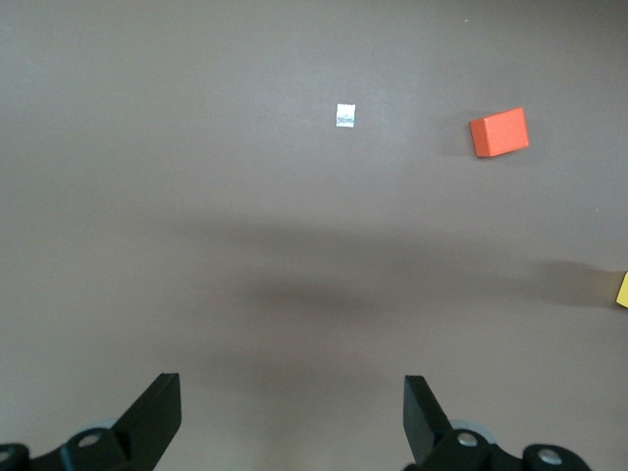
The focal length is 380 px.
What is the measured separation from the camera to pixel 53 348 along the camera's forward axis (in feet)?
1.954

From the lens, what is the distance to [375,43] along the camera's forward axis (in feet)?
1.610

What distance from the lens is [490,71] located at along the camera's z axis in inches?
19.47

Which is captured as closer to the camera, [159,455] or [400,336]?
[159,455]

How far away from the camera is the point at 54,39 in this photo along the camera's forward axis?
497 millimetres

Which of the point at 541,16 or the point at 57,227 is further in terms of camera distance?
the point at 57,227

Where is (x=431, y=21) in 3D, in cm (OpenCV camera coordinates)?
(14.6, -28.0, 48.3)

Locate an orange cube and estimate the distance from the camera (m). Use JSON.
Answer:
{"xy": [498, 132], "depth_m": 0.464}

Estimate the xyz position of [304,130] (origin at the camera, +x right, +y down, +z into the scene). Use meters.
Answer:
(-0.017, -0.148, 0.516)

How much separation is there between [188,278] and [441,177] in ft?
1.286

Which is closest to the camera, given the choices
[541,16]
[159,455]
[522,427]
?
[159,455]

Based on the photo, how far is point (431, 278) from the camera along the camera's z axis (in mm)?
558

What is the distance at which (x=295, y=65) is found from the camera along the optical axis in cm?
49.8

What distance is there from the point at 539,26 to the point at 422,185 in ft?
0.806

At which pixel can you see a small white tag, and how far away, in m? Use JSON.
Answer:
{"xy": [345, 117], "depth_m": 0.511}

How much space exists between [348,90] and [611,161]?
373mm

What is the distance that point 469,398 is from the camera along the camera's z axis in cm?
59.9

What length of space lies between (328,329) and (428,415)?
0.468 meters

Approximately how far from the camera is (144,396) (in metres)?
0.129
